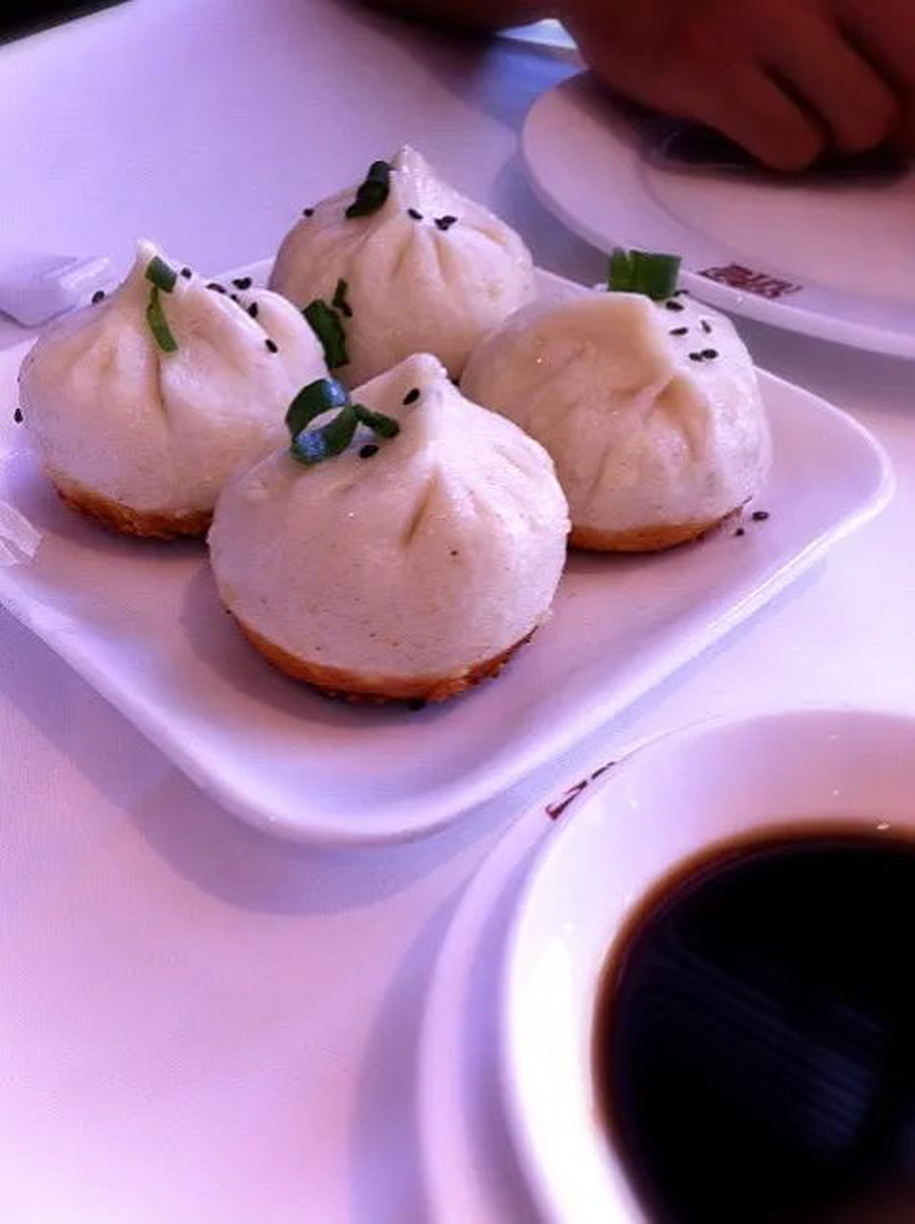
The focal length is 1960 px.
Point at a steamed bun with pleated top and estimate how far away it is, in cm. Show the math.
Location: (394, 540)
Edges: (221, 593), (559, 486)
Size in pixels = sqrt((559 - 221)**2 + (593 - 486)**2) = 355 px
Actual size ~ 5.7 cm
Depth = focal length * actual size / size in pixels = 1960 * 5.7 / 355 = 31.5 cm
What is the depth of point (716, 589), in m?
0.342
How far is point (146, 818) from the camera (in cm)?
30.3
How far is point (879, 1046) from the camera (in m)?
0.260
